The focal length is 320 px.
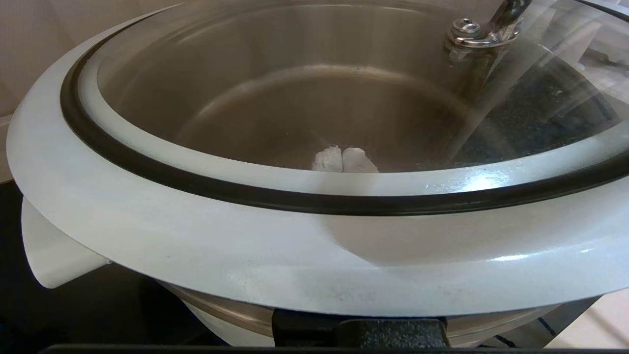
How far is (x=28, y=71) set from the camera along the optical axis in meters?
0.33

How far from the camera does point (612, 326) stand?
24.7 centimetres

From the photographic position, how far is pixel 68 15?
31.5 cm

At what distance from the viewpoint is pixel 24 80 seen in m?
0.33
